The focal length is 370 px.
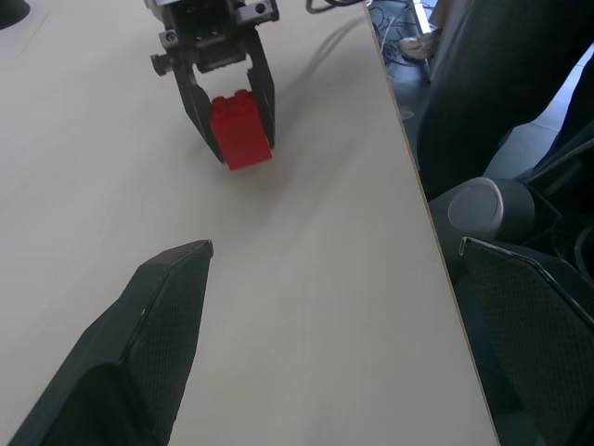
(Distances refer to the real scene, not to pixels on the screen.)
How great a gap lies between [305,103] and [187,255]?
25.9 centimetres

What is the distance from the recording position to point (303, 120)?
30.3cm

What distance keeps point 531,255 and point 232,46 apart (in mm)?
226

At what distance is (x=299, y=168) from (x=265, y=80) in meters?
0.07

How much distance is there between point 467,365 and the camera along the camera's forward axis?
0.19 meters

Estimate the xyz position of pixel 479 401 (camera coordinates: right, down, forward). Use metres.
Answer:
(0.091, 0.089, 0.181)

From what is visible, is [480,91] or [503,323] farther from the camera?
[480,91]

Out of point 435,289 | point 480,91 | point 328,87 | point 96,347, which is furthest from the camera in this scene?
point 480,91

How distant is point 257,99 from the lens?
0.828 ft

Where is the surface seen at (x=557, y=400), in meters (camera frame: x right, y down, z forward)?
(0.048, 0.033, 0.067)

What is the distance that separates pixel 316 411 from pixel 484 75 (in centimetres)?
43.1

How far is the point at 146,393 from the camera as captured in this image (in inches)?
2.42

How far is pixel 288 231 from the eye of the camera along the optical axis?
24.5cm

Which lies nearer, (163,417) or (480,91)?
(163,417)

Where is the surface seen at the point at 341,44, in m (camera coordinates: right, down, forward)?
(0.045, -0.183, 0.369)

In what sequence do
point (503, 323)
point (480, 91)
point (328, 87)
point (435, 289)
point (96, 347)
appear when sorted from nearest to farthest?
point (96, 347) < point (503, 323) < point (435, 289) < point (328, 87) < point (480, 91)

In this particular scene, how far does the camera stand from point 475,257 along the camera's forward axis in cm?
9.6

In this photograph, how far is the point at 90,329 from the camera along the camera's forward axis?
6.2cm

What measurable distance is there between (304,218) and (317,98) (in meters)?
0.13

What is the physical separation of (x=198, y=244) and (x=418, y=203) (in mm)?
191

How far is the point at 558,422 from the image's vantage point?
6.6 centimetres

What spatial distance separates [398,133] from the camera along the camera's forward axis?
29.4cm

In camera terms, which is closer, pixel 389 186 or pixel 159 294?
pixel 159 294
